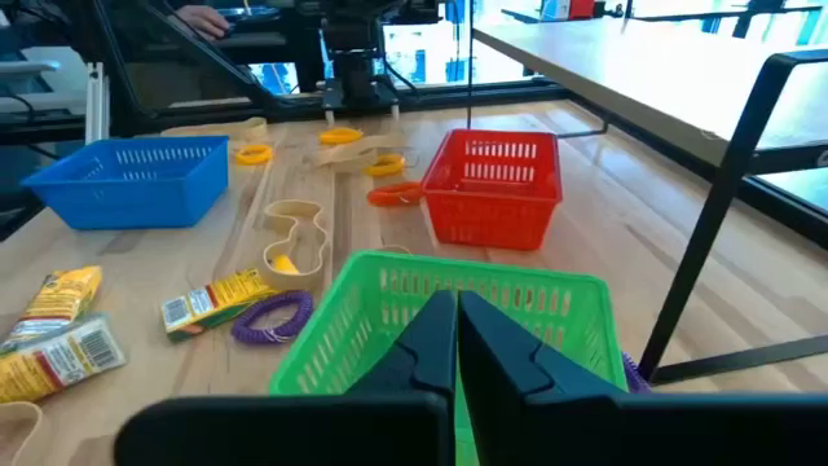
Determine which of the blue plastic basket at (131, 183) and the green basket at (556, 302) is closer to the gripper's fingertips and name it.
[A] the blue plastic basket
[B] the green basket
B
in the photo, does the green basket at (556, 302) have to go down or up to get to the red basket at (493, 198)?
[A] down
[B] up
B
left or right: which way must the purple coil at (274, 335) shift to be centred horizontally in the frame?
[A] right
[B] left
A
Looking across the image horizontally, which side of the gripper fingers is the red basket at (493, 198) on?
[A] right
[B] left
A
